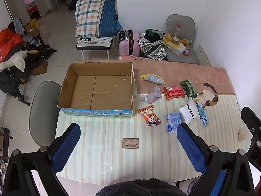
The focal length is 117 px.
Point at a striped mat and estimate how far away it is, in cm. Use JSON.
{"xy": [119, 158], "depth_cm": 45.2}
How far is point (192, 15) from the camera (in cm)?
101.4
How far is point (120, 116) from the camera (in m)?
0.54
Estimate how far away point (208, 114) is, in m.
0.55
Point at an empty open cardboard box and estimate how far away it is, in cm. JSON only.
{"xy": [96, 91], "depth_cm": 60.8}
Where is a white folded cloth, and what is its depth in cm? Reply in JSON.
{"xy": [189, 113], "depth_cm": 50.4}
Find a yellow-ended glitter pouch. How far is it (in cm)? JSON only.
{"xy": [154, 79], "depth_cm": 62.0}
